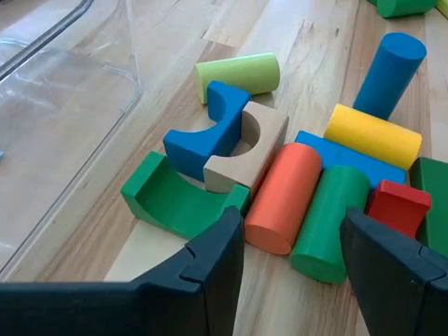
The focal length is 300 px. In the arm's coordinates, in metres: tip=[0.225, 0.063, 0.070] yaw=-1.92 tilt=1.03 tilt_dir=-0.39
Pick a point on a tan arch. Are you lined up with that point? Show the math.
Tan arch: pixel (246, 156)
Going straight down, the gripper lands at: (273, 282)
Gap right in the image ≈ -0.017 m
Gap up in the image ≈ 0.059 m
Image right, in the arm's axes = (cos(yaw), sin(yaw)) = (cos(-1.92), sin(-1.92)) = (-0.342, -0.940)
Image up, in the arm's axes = (-sin(yaw), cos(yaw)) = (0.940, -0.342)
Move = gap right × image right + gap up × image up = -0.017 × (-0.342, -0.940) + 0.059 × (0.940, -0.342) = (0.061, -0.004) m
Goal = tip + move = (0.225, 0.063) + (0.061, -0.004) = (0.286, 0.059) m
Distance to move = √(0.061² + (-0.004)²) = 0.061 m
Lined up (within 0.02 m)? 0.061 ≥ 0.02, so no
